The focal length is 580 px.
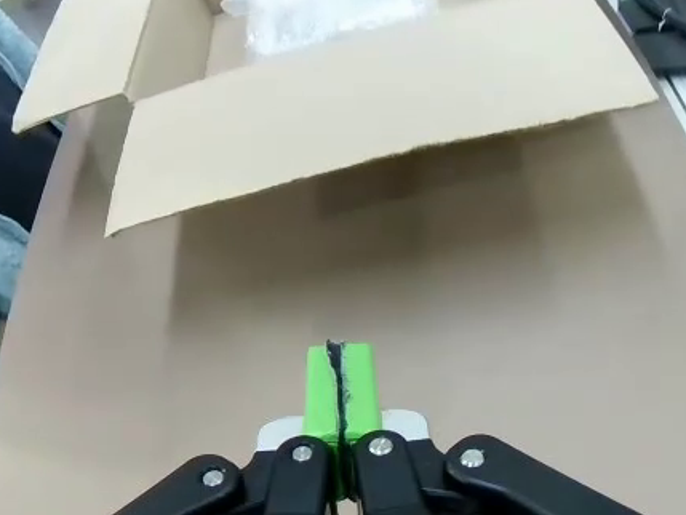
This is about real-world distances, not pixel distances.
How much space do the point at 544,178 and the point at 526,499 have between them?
344mm

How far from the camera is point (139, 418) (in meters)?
0.393

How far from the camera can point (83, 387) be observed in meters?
0.419

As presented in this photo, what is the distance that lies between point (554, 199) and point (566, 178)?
20 mm

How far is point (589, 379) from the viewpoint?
320 millimetres

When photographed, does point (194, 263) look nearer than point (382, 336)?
No

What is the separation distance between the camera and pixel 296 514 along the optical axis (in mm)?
89

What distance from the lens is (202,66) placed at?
1.861 feet

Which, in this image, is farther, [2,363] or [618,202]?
[2,363]

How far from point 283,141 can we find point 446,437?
0.656ft

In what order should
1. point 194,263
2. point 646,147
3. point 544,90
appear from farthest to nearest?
point 194,263
point 646,147
point 544,90

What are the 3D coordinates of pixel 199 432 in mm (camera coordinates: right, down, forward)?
(-96, 121, 375)

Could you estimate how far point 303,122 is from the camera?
340mm

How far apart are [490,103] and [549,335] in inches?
5.70

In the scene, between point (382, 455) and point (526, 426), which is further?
point (526, 426)

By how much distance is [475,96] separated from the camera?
1.016 feet

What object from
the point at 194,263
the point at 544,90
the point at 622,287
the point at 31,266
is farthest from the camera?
the point at 31,266

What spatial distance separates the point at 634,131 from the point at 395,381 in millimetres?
253

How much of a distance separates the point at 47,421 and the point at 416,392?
29.2cm

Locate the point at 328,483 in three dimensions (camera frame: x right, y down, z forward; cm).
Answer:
(-0.2, 4.1, 10.0)

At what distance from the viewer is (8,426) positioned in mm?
418

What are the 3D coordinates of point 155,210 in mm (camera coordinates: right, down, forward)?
(-112, -28, 335)

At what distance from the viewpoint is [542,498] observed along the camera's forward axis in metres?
0.086
